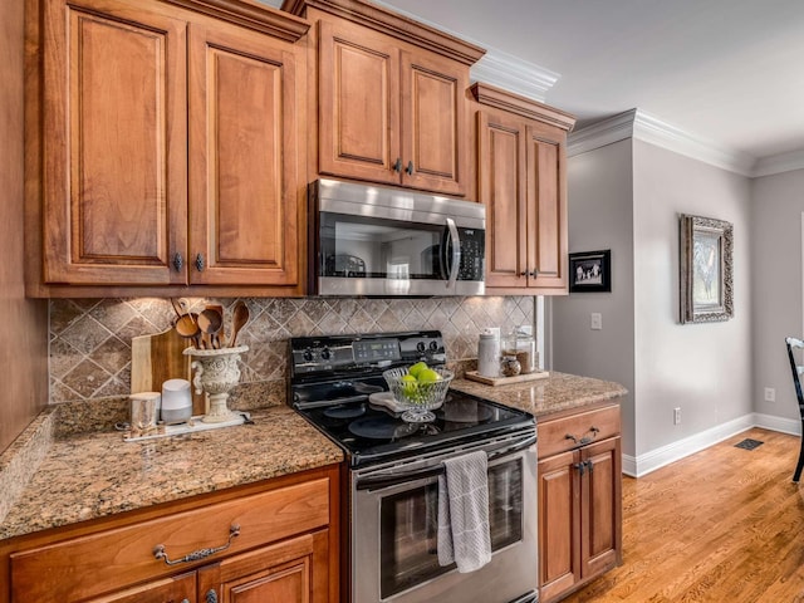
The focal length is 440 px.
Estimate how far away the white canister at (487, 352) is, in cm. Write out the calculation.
Edge pixels: (489, 328), (489, 377)
Real span: about 25.5 cm
Span in pixels = 377 - 328 = 49 px
Depth = focal length * real span / span in pixels = 440 * 25.5 / 49 = 229.0 cm
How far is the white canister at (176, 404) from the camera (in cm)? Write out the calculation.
Edge pixels: (176, 378), (176, 424)
Real span: about 16.4 cm
Span in pixels = 424 - 378 = 46 px
Depth = focal length * real span / span in pixels = 440 * 16.4 / 46 = 156.9 cm
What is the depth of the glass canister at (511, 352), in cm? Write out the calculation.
Edge pixels: (506, 335), (513, 376)
Real span: about 21.9 cm
Span in pixels = sqrt((513 - 506)^2 + (376 - 335)^2) = 42 px
Depth = focal length * real span / span in pixels = 440 * 21.9 / 42 = 229.4 cm
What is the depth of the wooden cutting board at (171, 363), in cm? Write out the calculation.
Edge pixels: (133, 337), (205, 413)
Real span: about 38.4 cm
Span in pixels = sqrt((205 - 133)^2 + (413 - 337)^2) = 105 px
Depth = focal length * real span / span in pixels = 440 * 38.4 / 105 = 160.9 cm
